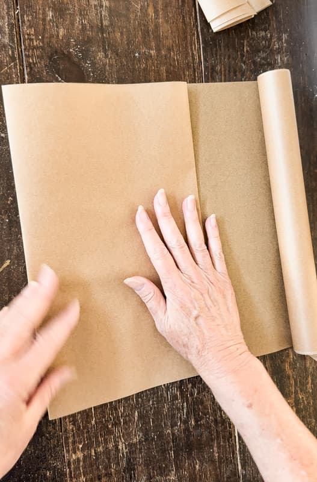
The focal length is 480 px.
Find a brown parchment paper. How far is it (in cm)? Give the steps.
Position in the image: (241, 205)
Edge pixels: (217, 84), (270, 349)
Span in pixels = sqrt((270 - 217)**2 + (349 - 84)**2) = 270 px
Physical span ~ 28.0 cm
Depth = focal length * physical span / span in pixels = 480 * 28.0 / 270 = 49.8 cm
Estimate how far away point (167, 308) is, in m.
0.46
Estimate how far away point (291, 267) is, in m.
0.48
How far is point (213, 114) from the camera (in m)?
0.49
